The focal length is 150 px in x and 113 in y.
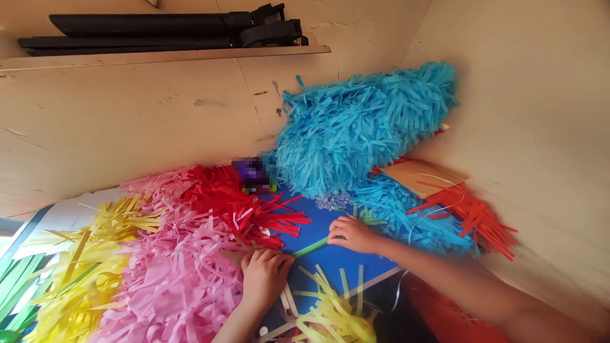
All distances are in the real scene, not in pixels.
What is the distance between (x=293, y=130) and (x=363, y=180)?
1.032 ft

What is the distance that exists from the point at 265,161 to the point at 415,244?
1.800 ft

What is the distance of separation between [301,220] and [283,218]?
0.050m

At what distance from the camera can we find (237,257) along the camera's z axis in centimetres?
34.2

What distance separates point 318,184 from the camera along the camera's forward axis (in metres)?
0.471

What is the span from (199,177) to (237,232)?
0.287 meters

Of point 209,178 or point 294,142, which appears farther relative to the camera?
point 209,178

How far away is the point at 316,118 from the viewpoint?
0.426 meters

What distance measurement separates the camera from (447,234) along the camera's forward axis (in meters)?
0.381

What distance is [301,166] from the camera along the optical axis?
0.459 m

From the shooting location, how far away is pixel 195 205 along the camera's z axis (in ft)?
1.353

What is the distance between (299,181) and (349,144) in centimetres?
21.5

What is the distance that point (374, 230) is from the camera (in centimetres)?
40.0

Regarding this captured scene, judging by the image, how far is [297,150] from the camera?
1.510ft

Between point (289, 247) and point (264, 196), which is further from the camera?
point (264, 196)

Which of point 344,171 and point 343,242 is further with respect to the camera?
point 344,171

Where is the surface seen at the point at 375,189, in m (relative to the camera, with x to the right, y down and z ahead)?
(0.212, 0.077, 0.479)

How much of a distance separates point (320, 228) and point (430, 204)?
1.121ft

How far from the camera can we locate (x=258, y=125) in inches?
19.75

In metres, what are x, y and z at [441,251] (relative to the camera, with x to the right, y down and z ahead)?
(0.318, 0.254, 0.360)

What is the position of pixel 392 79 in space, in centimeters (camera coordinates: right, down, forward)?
(19.7, -28.9, 35.7)
